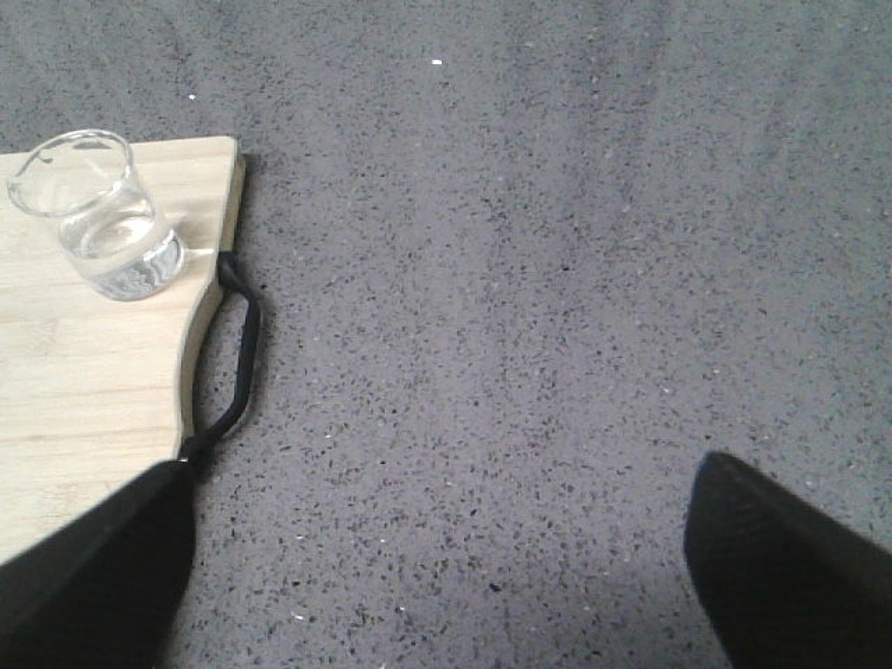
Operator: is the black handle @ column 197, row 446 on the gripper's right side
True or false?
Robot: False.
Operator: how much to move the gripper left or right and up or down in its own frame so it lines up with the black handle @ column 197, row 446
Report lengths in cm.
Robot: 9.9 cm to the left, then 7.1 cm down.
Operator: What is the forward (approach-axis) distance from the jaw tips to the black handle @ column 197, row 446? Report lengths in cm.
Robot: 13.9 cm.
